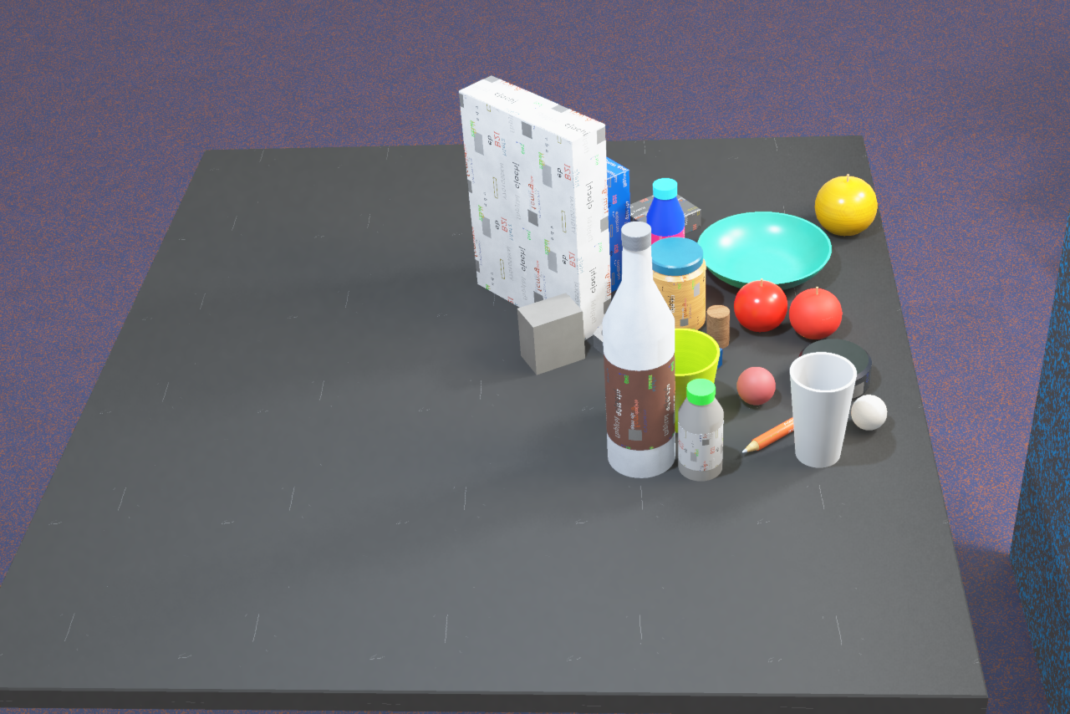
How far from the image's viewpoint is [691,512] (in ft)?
5.439

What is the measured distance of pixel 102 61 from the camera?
470.9 centimetres

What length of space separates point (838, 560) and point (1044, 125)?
279.2 cm

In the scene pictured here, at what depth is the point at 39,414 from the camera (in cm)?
331.1

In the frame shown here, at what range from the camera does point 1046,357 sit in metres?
2.512

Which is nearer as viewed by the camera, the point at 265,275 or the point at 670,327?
the point at 670,327

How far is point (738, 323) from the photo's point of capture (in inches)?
75.95

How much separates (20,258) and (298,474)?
2.338 metres

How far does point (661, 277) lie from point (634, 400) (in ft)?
0.877

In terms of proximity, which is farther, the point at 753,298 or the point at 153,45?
the point at 153,45

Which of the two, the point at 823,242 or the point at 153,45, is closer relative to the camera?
the point at 823,242

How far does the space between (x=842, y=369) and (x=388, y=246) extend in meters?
0.717

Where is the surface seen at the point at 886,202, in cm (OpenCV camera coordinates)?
(86.6, -38.0, 379.3)

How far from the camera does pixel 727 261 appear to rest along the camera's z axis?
2.034 meters

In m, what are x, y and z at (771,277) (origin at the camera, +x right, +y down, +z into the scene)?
(0.308, -0.104, 2.000)

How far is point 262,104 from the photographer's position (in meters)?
4.418

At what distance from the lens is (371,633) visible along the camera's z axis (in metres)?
1.544

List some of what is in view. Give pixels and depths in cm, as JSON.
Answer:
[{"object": "bowl", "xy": [765, 249], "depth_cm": 205.3}, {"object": "block", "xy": [551, 334], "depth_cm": 184.5}]
